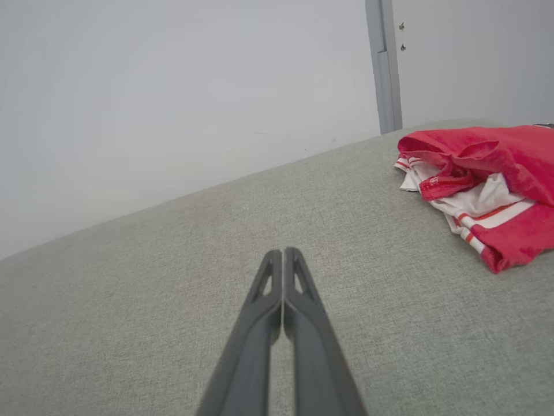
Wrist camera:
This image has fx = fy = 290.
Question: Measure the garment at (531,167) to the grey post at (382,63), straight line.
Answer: I'd say 47.8cm.

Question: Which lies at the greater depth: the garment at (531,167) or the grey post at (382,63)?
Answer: The grey post is more distant.

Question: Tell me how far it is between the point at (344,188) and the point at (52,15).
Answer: About 57.7cm apart.

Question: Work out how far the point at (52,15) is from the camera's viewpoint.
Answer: Looks like 47.2cm.

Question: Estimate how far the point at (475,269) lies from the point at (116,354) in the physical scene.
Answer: Close to 28.5cm.

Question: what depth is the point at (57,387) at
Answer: It's about 22.4cm away.

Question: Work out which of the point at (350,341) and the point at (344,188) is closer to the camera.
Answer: The point at (350,341) is nearer the lens.

